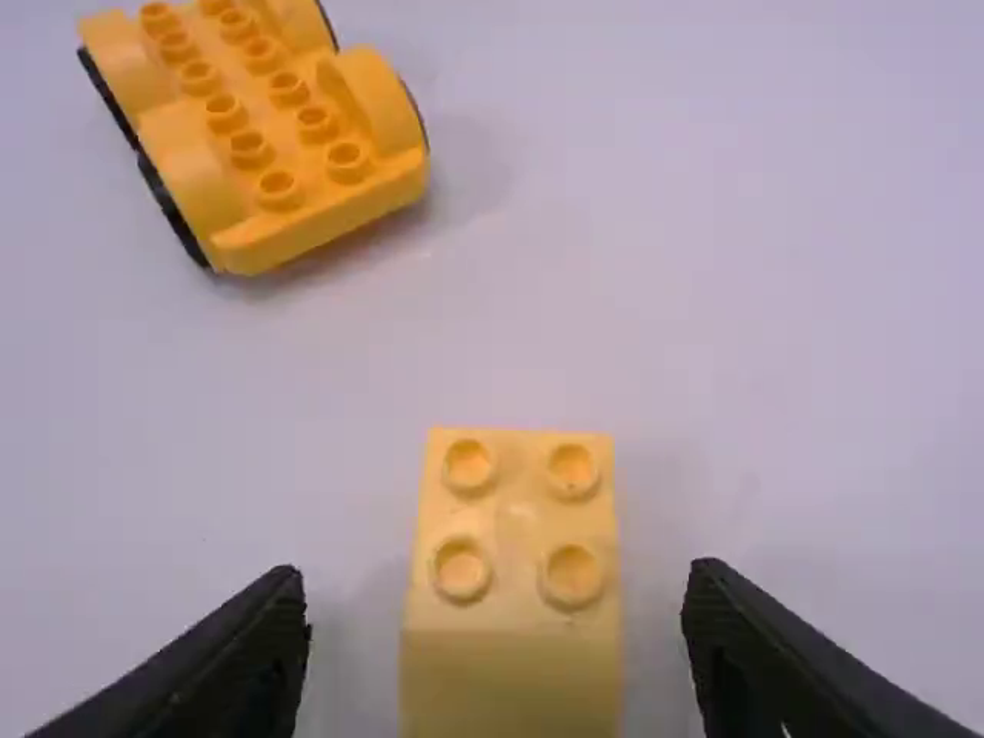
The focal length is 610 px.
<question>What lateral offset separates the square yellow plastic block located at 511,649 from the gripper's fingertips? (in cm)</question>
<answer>right: 0.2</answer>
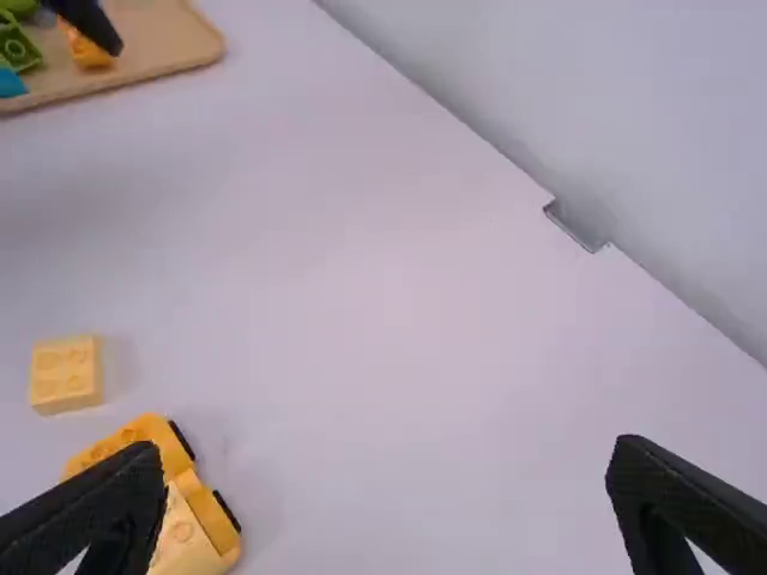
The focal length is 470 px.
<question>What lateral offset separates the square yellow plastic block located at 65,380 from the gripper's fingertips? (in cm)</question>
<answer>left: 18.5</answer>
